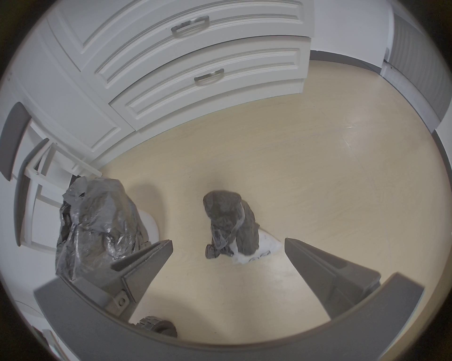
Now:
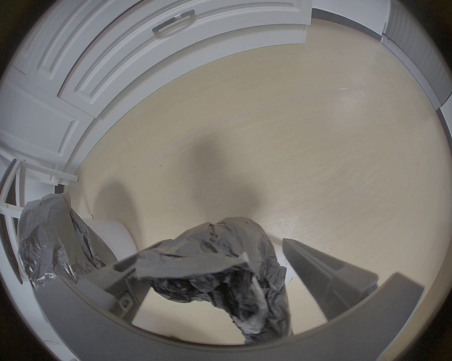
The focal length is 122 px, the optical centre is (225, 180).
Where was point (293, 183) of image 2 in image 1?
[274, 195]
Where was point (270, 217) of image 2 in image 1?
[258, 214]
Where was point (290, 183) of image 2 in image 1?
[272, 195]
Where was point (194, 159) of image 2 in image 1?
[214, 175]
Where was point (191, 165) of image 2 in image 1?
[211, 179]
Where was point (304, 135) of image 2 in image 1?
[285, 166]
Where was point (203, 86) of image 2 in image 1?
[223, 126]
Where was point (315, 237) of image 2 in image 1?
[288, 230]
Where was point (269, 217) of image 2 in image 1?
[257, 214]
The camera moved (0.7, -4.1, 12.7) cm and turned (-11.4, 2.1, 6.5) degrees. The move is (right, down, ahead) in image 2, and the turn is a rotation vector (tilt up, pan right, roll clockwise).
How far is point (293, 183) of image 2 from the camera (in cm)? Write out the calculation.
In image 1: (274, 195)
Lens distortion: too large to triangulate
Depth ~ 18.1 cm
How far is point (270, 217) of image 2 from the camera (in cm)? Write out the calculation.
In image 1: (258, 214)
Lens distortion: small
With the camera's turn undone = (258, 214) rotated by (11.4, -2.1, -6.5) degrees = (254, 185)
Disparity in y = 185 - 217 = -32 px
Pixels from centre = 185 - 180 = 5 px
Depth = (focal length * move down - pixels from centre * move ahead) / disparity = (122 * (-4.1) - 5 * 12.7) / (-32) = (-500.2 - 63.5) / (-32) = -563.7 / (-32) = 17.6 cm
